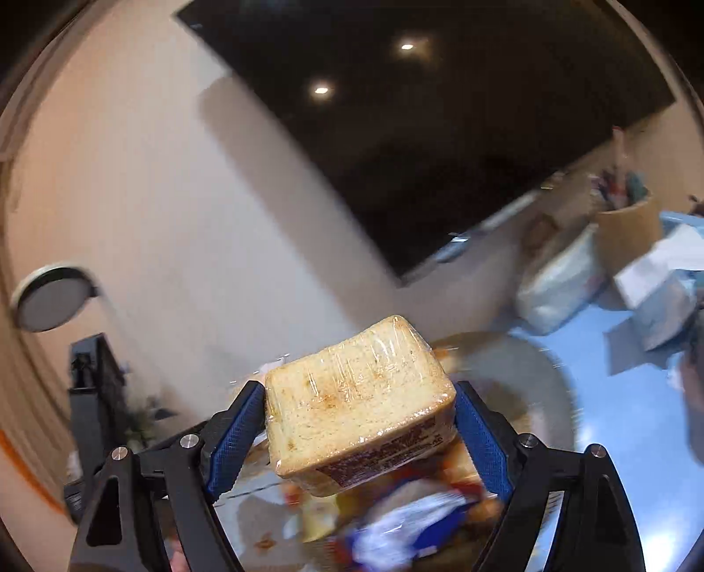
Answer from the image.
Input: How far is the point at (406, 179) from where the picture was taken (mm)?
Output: 224 mm.
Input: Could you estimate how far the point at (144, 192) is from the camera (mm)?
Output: It's about 313 mm away.
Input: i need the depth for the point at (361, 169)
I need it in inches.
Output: It's about 8.7 in away.
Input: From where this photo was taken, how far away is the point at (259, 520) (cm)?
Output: 30.1 cm.
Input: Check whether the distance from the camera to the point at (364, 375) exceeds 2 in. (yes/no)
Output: yes
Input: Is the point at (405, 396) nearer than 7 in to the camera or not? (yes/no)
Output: yes
